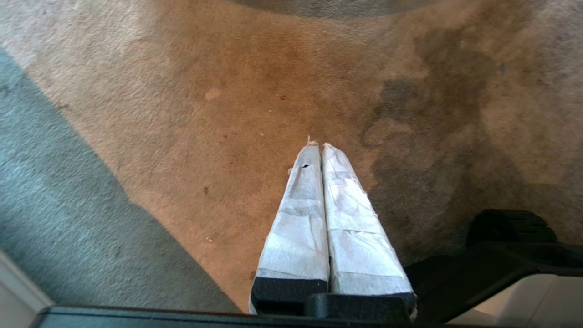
Q1. Verify: the spot at (459, 289) has smaller depth from the camera than the spot at (209, 298).
A1. yes

Q2. Which lies at a shorter distance from the camera: the spot at (290, 50) or the spot at (188, 290)? Answer in a sentence.
A2. The spot at (290, 50) is nearer.

Q3. Less than 30 cm from the camera: is that where the spot at (271, 204) is?
A3. no

